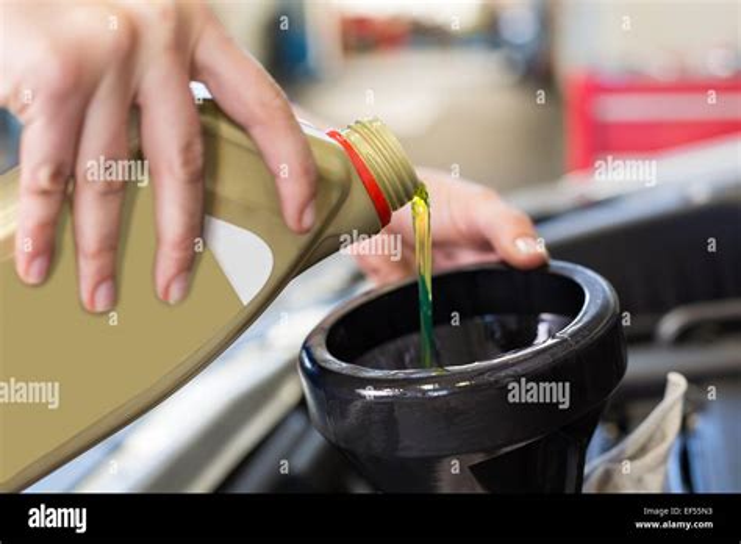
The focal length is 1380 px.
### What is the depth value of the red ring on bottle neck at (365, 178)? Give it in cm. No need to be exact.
Close to 57 cm.

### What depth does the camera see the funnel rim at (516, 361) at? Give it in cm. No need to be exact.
It's 53 cm away.

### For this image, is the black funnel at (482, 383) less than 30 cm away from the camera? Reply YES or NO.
NO

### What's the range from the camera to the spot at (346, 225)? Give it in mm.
It's roughly 578 mm from the lens.

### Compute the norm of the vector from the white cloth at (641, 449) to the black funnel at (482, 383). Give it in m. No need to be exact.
Around 0.14 m, point to point.

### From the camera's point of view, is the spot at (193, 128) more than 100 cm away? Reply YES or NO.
NO

